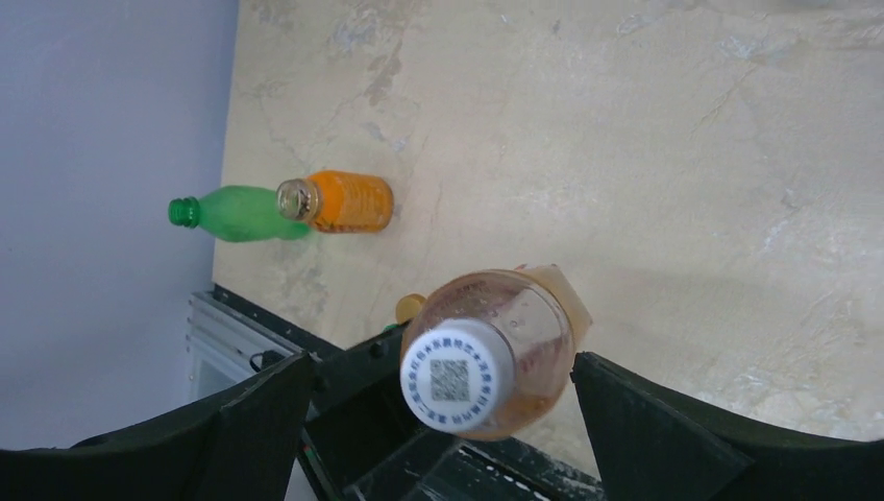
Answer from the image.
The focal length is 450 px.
Question: Moving your eyes upward from the bottom of the picture, which do you hit first: the green cap near 182,206 or the white cap near 459,364?
A. the green cap
B. the white cap
Answer: B.

Question: Cropping slivers off the image's upper edge, which object is lost sooner, the white cap near 459,364 or the open-necked orange bottle near 336,200?
A. the white cap
B. the open-necked orange bottle
Answer: B.

Question: In a mirror-image copy of this picture, where would the white cap near 459,364 be relative to the green bottle near 235,213: right or left?
A. right
B. left
Answer: B.

Question: If the green cap near 182,206 were nudged toward the picture's centre line, which way would it travel, left or right?
A. left
B. right
Answer: B.

Question: Shifting my gaze from the open-necked orange bottle near 336,200 to the green cap near 182,206 in this shot, do my eyes move right or left?
A. left
B. right
Answer: A.

Question: If the white cap near 459,364 were moved slightly rightward in the frame, would it get farther from the green bottle near 235,213 in the image?
A. no
B. yes
Answer: B.

